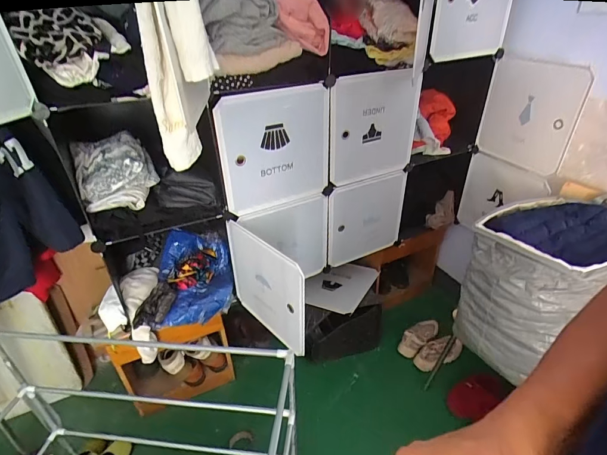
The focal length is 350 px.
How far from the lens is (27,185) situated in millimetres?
1108

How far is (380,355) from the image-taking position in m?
1.657

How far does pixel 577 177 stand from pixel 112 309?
1654mm

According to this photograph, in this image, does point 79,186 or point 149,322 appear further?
point 149,322

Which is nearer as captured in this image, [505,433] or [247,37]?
[505,433]

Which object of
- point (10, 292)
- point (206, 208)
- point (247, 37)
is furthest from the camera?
point (10, 292)

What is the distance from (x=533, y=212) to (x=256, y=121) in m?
0.938

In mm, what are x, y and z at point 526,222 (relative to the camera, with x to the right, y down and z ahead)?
(674, -15, 1047)

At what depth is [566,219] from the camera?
1050 mm

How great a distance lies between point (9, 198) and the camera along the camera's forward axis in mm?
1100

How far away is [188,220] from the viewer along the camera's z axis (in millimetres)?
1072

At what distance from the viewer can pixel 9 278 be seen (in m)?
1.194

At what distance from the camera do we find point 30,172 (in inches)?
43.01

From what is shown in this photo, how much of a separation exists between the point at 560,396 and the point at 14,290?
1.547 metres

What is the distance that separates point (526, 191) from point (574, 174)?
19.7 centimetres

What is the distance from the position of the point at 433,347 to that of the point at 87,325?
142.6cm

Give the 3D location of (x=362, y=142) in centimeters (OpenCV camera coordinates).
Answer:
(21.1, -30.4, 122.8)

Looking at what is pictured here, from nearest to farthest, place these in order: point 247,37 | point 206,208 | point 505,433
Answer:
point 505,433 < point 247,37 < point 206,208

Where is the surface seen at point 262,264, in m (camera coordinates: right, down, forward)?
(-0.121, 0.107, 1.012)

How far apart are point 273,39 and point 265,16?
0.235ft

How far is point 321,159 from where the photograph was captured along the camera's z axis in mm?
1189

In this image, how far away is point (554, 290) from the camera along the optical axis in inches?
35.34

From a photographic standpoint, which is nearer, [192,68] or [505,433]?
[505,433]
